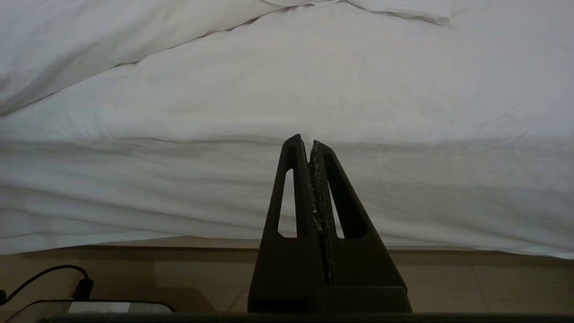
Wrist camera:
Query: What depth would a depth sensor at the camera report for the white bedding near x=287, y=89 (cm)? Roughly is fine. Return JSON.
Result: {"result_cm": 33}
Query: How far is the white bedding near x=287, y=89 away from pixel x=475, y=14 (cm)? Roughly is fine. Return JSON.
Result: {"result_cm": 34}
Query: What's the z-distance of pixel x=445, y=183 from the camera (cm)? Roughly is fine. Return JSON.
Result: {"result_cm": 35}
